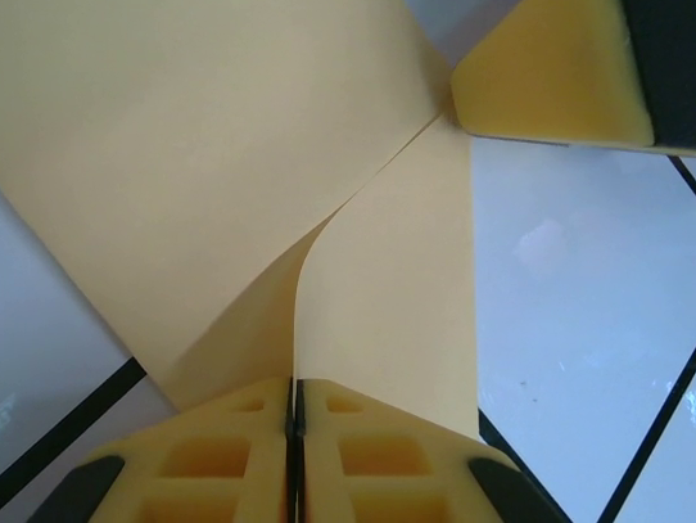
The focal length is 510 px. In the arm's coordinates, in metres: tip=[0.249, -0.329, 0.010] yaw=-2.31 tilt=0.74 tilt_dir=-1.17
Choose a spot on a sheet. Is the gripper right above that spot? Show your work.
Sheet: pixel (165, 99)
Going straight down, the gripper lands at: (291, 400)
Error right in the picture ≈ -0.027 m
Error up in the picture ≈ 0.056 m
Picture right, in the arm's axes = (cos(yaw), sin(yaw)) = (cos(-2.31), sin(-2.31)) = (-0.674, -0.739)
Picture up, in the arm's axes = (-sin(yaw), cos(yaw)) = (0.739, -0.674)
Move = error right · picture right + error up · picture up = -0.027 · (-0.674, -0.739) + 0.056 · (0.739, -0.674) = (0.060, -0.018) m
New position = tip + move = (0.249, -0.329) + (0.060, -0.018) = (0.309, -0.347) m
Distance to move = √(0.060² + (-0.018)²) = 0.063 m
Lined up (within 0.02 m)? 0.063 ≥ 0.02, so no
